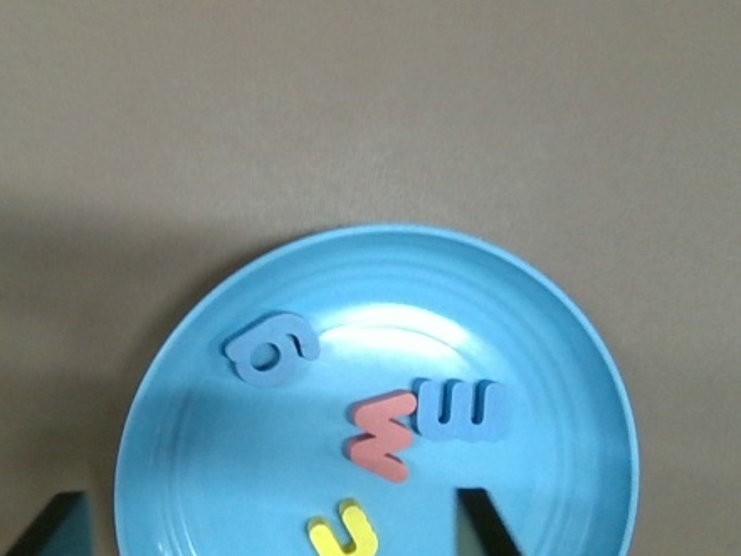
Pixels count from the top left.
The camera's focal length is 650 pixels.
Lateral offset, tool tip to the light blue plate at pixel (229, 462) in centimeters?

2.2 centimeters left

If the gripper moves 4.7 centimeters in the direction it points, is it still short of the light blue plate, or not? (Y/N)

Y

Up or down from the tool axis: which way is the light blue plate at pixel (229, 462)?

down

